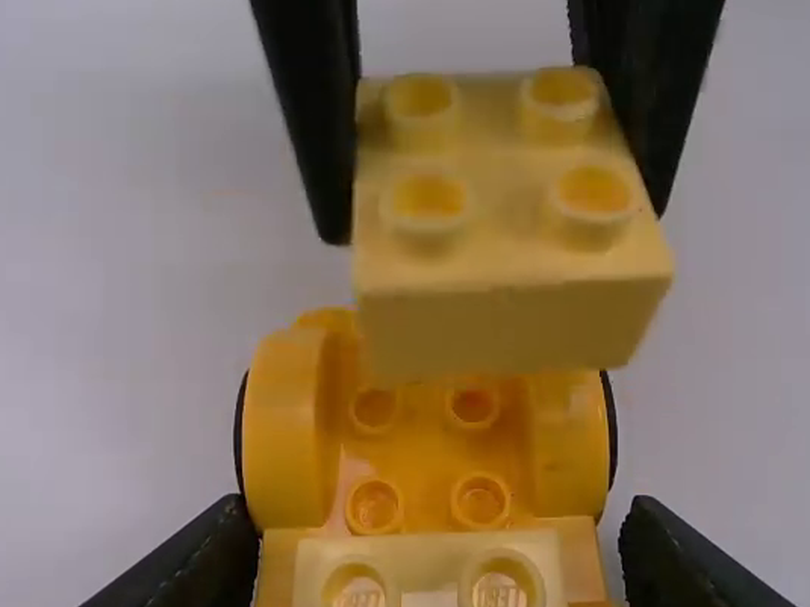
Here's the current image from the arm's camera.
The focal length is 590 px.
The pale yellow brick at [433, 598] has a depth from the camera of 0.070 meters.
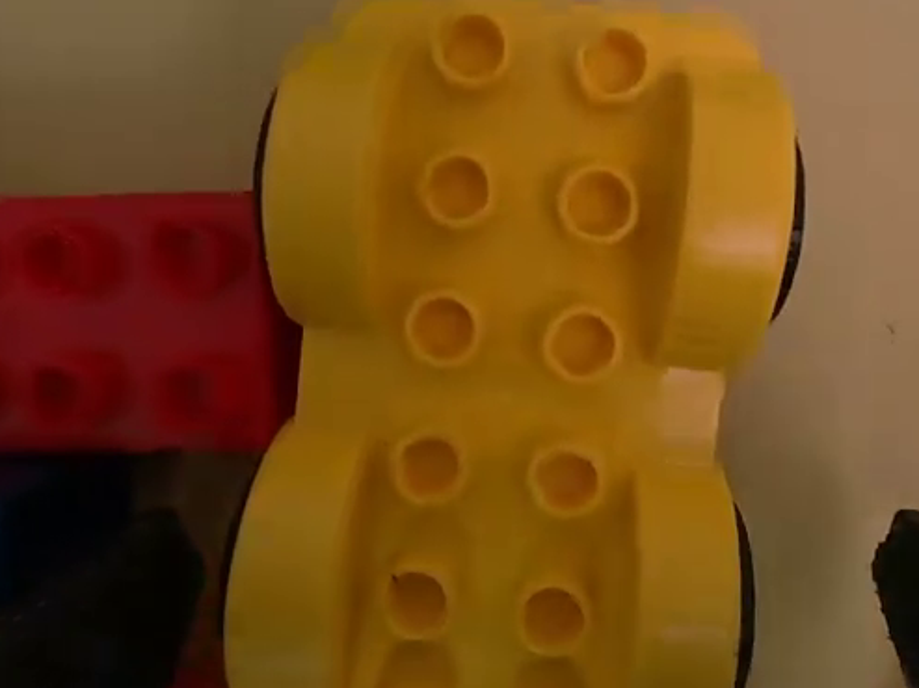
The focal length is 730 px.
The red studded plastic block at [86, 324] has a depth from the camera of 0.086 meters.
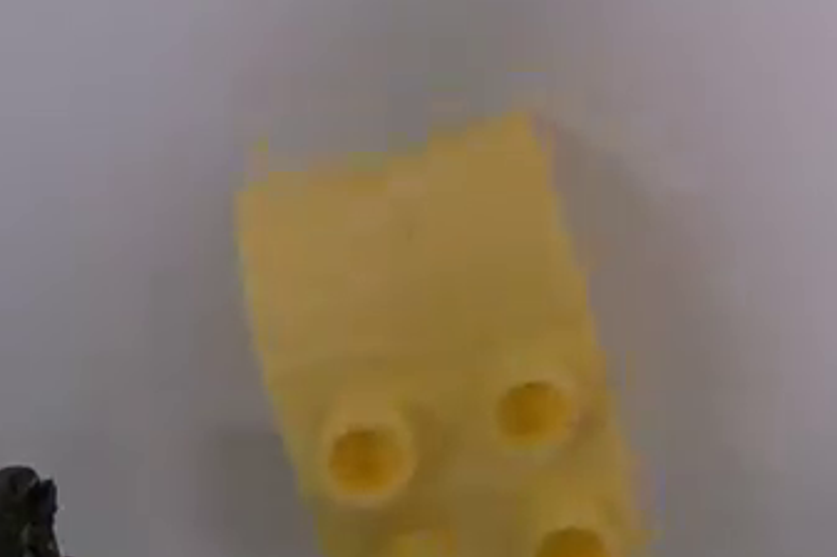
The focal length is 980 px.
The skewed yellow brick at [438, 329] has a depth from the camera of 0.087 meters.
